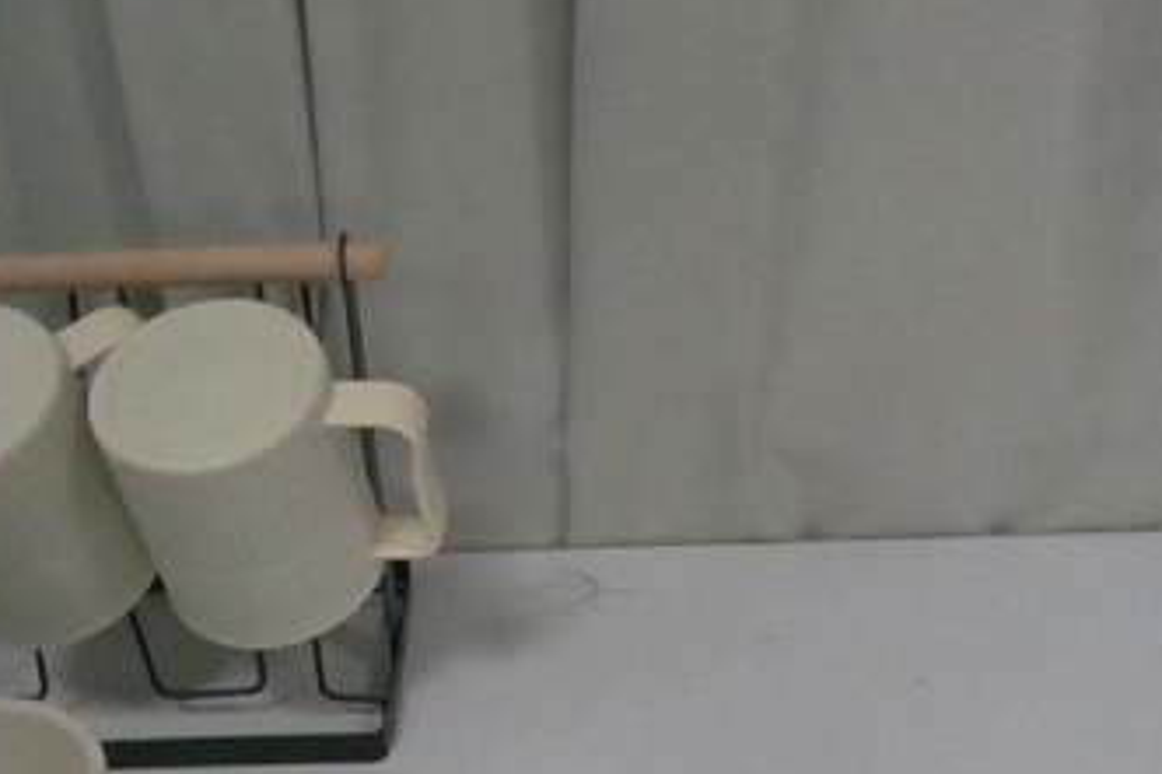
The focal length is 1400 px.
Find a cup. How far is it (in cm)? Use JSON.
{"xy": [225, 425], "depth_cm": 43.3}
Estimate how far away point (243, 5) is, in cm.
49.5
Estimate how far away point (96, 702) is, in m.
0.559
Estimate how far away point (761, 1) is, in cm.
50.5
